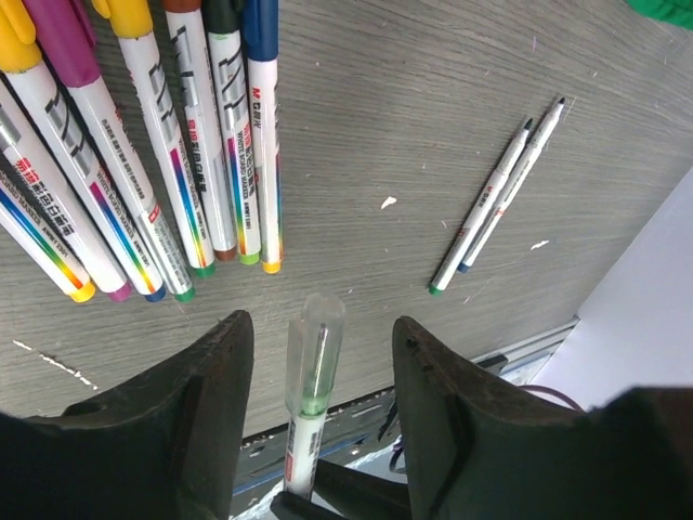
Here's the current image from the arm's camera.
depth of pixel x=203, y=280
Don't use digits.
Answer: twenty-one centimetres
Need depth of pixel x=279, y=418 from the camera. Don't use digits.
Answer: thirty-four centimetres
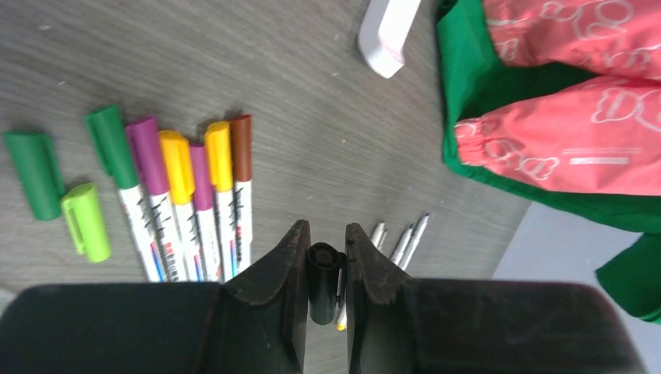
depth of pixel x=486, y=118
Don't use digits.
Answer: thirty-three centimetres
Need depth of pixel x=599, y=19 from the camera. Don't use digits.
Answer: twenty-six centimetres
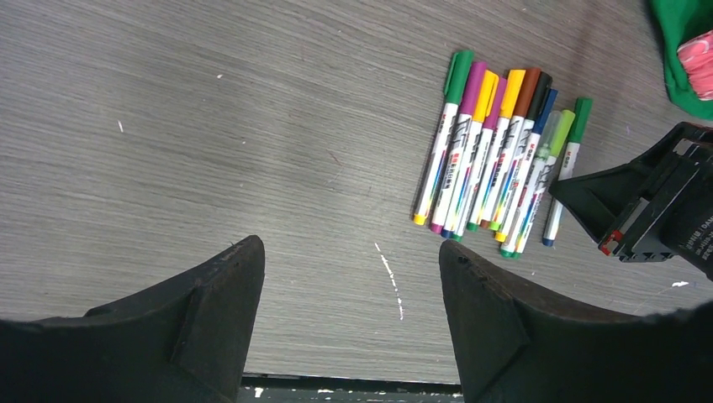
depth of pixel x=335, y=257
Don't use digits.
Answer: twenty-nine centimetres
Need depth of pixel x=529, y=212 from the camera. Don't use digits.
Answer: thirty-three centimetres
